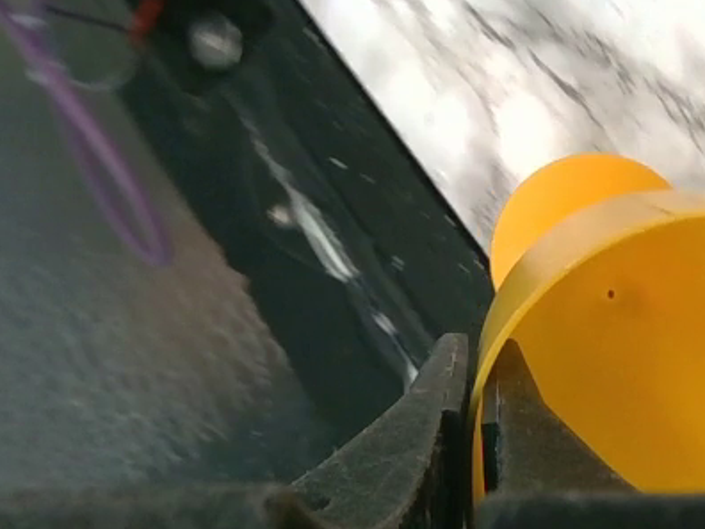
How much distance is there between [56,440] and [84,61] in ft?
0.797

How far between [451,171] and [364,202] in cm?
5.2

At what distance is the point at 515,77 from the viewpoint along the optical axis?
1.126 feet

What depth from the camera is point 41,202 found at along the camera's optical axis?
53.5 cm

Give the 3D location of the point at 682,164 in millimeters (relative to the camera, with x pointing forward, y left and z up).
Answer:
(302, -137, 42)

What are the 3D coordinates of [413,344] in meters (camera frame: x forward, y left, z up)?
(0.385, -0.031, -0.039)

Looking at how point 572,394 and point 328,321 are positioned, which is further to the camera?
point 328,321

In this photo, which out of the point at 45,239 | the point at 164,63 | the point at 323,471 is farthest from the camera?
the point at 45,239

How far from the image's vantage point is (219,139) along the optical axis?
445 mm

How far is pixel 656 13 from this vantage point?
0.997 ft

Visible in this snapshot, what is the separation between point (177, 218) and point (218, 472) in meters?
0.148

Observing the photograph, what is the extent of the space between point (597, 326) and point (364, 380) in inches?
9.49

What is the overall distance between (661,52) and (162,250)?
30.2 centimetres

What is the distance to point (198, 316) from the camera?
0.466 meters

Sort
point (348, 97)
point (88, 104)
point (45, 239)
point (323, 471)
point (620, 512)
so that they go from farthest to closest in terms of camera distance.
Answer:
point (45, 239), point (88, 104), point (348, 97), point (323, 471), point (620, 512)

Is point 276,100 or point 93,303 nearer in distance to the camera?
point 276,100

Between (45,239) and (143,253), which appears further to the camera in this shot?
(45,239)

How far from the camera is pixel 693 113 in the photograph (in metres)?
0.298

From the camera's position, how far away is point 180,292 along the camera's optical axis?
0.472 metres

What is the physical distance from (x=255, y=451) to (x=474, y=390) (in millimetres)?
354

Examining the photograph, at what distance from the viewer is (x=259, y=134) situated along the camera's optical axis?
429 mm

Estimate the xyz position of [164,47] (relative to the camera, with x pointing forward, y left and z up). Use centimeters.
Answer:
(46.3, 10.2, 12.3)

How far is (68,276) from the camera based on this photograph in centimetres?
52.7
